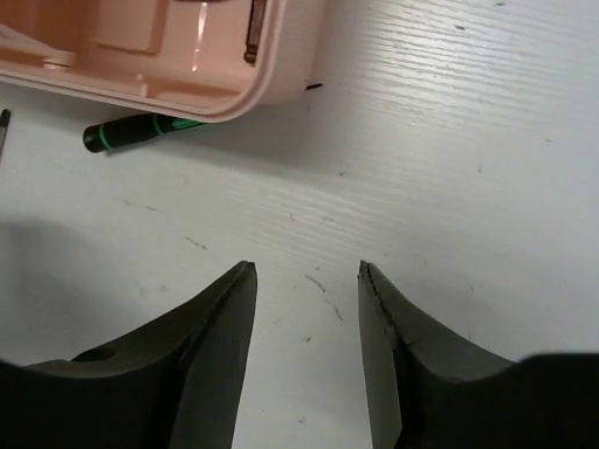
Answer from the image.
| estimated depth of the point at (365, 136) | 253mm. |
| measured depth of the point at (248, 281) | 139mm. |
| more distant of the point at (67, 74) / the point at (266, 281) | The point at (266, 281). |
